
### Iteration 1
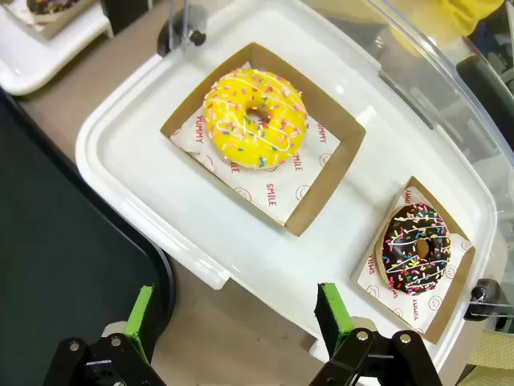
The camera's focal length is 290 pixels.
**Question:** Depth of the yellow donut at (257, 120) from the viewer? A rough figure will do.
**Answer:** 10 in

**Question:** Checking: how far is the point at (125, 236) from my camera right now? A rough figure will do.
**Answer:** 9 in

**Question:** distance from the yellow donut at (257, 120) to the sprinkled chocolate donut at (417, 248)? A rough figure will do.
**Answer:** 8 in


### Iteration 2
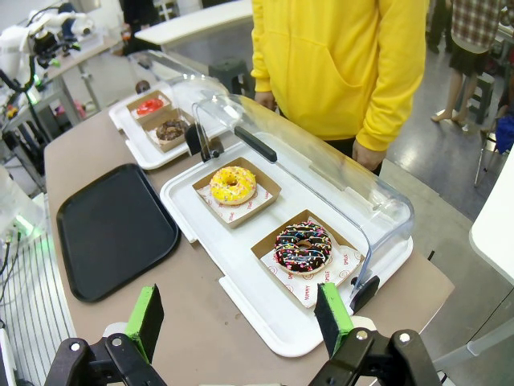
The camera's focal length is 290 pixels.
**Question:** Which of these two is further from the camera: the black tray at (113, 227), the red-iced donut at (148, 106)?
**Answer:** the red-iced donut

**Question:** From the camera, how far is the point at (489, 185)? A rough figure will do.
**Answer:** 59 in

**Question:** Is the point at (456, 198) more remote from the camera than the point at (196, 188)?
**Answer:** yes

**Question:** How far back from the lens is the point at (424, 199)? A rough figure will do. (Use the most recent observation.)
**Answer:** 57 in

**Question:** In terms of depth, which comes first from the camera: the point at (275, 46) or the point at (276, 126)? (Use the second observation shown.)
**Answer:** the point at (276, 126)

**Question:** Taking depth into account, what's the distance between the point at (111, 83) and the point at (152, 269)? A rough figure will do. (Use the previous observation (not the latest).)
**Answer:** 7 in

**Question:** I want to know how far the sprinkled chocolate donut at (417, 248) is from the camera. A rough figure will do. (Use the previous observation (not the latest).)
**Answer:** 10 in

